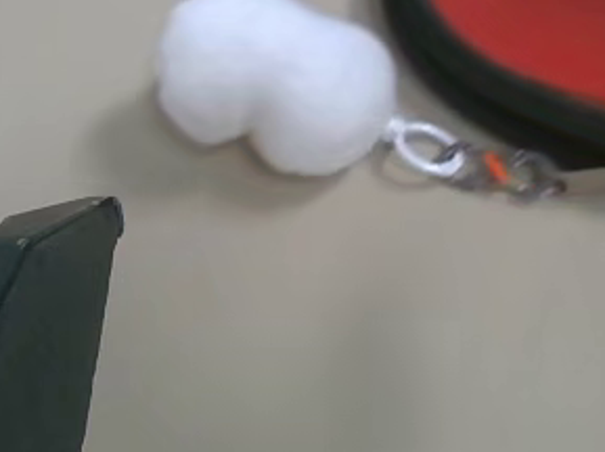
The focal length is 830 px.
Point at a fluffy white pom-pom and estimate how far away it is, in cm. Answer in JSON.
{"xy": [264, 68], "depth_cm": 21.2}
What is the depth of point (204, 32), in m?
0.212
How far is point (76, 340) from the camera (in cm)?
8.4
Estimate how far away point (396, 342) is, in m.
0.205
